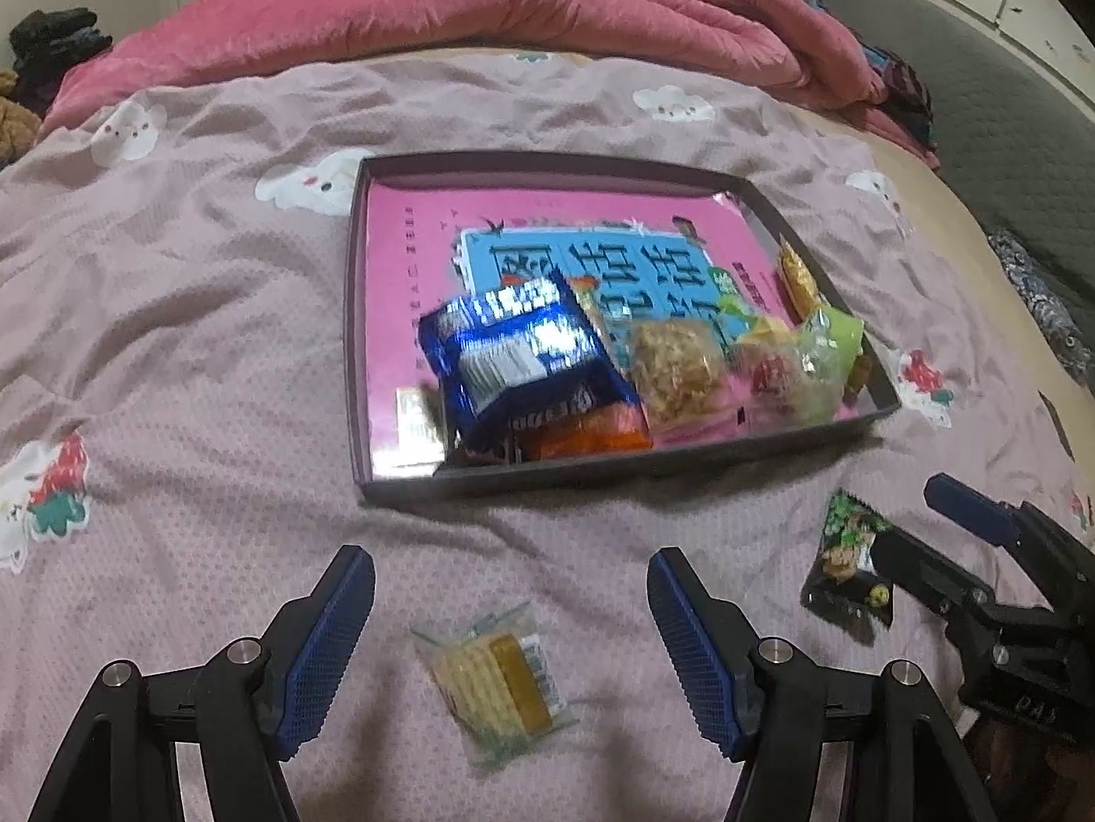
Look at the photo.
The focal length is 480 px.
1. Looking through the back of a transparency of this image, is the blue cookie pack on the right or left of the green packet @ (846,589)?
Right.
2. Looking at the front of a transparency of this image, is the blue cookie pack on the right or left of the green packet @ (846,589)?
Left.
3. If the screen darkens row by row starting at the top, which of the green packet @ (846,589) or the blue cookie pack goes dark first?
The blue cookie pack.
